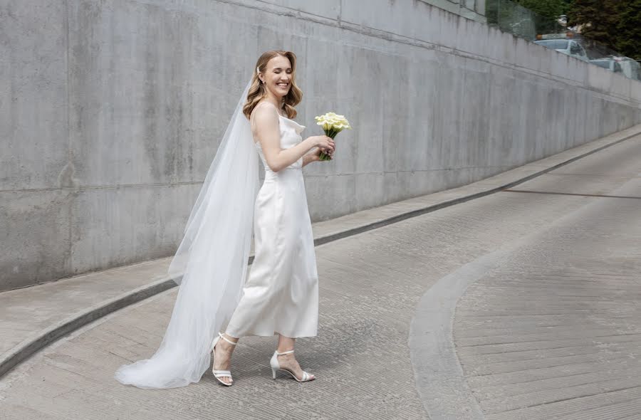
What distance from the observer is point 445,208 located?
1428 centimetres

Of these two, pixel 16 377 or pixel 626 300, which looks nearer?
pixel 16 377

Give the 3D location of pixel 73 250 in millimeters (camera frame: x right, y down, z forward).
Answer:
(-2660, 432, 7965)

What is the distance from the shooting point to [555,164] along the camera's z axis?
2120 centimetres

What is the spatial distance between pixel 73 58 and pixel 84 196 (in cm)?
148

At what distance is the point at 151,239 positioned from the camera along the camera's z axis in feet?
29.6

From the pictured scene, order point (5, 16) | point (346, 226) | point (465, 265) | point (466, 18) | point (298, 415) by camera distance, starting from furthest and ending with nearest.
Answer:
point (466, 18) > point (346, 226) > point (465, 265) > point (5, 16) > point (298, 415)

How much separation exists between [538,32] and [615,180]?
623 centimetres

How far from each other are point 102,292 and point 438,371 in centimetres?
352

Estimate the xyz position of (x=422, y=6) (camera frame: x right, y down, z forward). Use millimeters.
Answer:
(2116, -4224, 15344)

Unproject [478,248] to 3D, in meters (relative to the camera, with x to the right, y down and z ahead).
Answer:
(2.25, 0.54, 10.52)

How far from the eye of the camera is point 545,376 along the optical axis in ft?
16.8

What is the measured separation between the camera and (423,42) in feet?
50.4

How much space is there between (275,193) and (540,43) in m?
19.4

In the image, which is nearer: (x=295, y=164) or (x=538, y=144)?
(x=295, y=164)

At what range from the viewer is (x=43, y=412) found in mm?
4344

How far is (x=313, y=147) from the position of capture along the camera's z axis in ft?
15.6

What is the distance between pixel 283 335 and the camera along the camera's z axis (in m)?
4.97

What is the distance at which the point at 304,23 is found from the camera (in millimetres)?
11742

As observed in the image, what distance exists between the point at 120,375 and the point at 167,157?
467cm

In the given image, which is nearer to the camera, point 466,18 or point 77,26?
point 77,26

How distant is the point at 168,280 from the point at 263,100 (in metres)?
3.35

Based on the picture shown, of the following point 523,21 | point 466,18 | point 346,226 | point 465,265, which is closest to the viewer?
point 465,265
